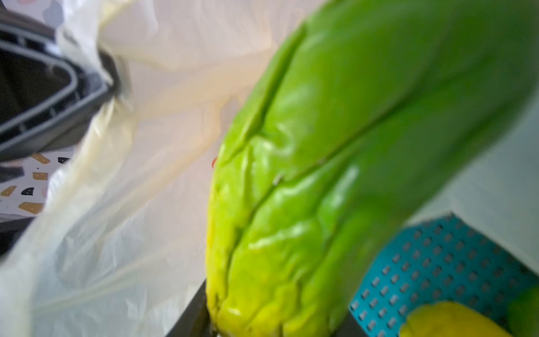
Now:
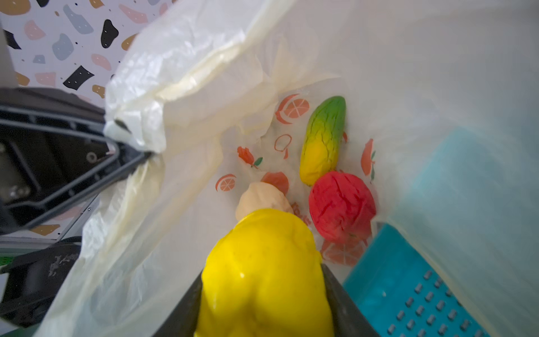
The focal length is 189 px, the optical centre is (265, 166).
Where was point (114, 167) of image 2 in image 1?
moved
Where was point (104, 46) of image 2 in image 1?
hidden
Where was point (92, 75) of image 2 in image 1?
hidden
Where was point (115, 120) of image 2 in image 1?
moved
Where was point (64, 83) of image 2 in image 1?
hidden
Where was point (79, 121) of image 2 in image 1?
moved
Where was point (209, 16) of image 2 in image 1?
out of view
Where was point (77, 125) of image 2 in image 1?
moved
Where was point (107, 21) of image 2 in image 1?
out of view
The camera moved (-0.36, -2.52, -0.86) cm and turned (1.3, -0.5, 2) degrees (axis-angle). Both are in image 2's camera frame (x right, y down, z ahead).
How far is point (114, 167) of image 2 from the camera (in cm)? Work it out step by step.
Same point in image 1: it moved, so can't triangulate
Depth by eye: about 9.6 cm
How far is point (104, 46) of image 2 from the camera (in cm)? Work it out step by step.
Same point in image 1: hidden, so can't triangulate
Depth by eye: about 40.1 cm
